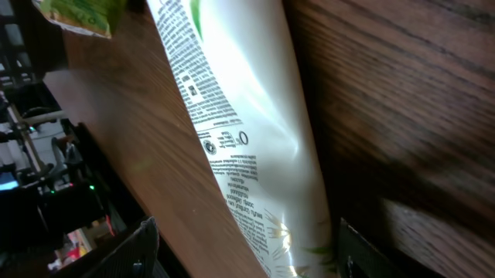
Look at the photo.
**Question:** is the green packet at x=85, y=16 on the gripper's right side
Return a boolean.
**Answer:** false

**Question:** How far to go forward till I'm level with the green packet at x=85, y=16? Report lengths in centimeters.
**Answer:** ~10 cm

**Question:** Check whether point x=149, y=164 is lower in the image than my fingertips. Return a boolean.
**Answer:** false

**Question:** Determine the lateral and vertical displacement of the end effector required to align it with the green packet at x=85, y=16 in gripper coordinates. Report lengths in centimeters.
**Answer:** left by 10 cm, then up by 8 cm

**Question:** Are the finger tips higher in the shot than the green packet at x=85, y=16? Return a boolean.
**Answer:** false

